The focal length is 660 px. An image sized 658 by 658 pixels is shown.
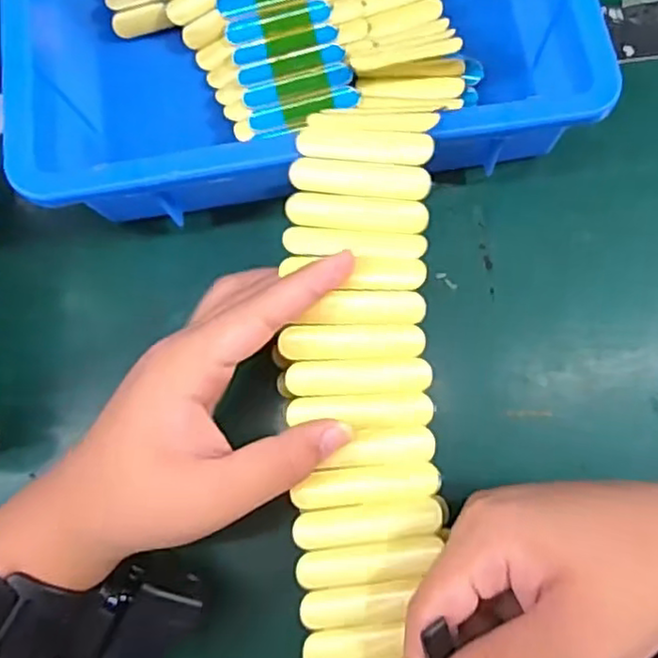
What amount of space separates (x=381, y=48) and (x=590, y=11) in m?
0.12

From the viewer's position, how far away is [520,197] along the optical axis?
37.6 centimetres

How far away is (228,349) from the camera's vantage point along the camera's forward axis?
27.3 centimetres

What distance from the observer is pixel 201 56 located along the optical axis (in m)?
0.40

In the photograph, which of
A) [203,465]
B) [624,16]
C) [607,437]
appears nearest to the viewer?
[203,465]

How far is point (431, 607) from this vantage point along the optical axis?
25.3 cm

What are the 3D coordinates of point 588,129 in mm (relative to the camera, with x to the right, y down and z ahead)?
(157, -121, 379)

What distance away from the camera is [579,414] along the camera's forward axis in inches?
13.83

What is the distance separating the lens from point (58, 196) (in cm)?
31.1

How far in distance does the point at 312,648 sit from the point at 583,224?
0.851ft

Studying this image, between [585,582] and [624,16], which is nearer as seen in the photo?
[585,582]

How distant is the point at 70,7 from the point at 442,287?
268 millimetres

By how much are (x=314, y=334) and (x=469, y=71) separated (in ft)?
0.62

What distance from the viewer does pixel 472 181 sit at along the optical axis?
37.7 centimetres

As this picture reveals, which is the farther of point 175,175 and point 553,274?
point 553,274

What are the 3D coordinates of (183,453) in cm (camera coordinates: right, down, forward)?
(-5.5, 4.8, 26.9)

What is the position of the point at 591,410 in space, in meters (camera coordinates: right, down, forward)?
(0.143, 0.044, 0.350)

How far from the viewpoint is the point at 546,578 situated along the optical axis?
23.8cm

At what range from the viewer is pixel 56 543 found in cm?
28.2

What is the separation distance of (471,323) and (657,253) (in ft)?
0.38

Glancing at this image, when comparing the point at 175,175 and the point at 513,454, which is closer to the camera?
the point at 175,175

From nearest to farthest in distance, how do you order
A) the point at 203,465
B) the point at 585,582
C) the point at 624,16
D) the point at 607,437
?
the point at 585,582
the point at 203,465
the point at 607,437
the point at 624,16

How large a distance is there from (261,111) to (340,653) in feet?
0.90
